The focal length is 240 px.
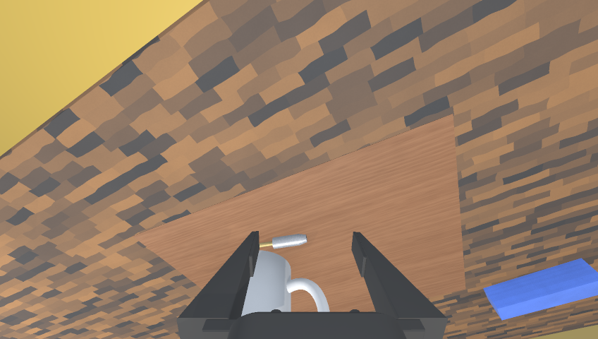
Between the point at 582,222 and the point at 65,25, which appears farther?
the point at 65,25

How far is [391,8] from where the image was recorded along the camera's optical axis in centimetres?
12.3

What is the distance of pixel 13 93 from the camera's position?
808 mm

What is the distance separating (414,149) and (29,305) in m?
0.452

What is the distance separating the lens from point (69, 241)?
218 mm

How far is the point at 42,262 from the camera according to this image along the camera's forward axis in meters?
0.234

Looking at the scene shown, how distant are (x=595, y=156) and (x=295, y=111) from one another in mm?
232

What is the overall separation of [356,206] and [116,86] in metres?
0.188

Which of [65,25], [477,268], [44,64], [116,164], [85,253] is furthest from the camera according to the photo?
[44,64]

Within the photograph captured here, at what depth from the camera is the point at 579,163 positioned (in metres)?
0.184

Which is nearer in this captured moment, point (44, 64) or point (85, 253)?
point (85, 253)

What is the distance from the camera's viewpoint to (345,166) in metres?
0.179

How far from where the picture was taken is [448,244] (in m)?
0.237

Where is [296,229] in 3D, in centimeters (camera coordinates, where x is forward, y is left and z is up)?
(21.7, 0.2, -5.5)

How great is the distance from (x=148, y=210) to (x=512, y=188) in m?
0.305

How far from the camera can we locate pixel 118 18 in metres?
0.695

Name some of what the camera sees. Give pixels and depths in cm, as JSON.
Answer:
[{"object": "block", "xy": [544, 289], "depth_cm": 25.7}, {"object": "plug", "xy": [285, 241], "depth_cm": 21.4}]

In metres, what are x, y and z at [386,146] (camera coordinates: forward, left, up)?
(0.170, -0.063, 0.016)
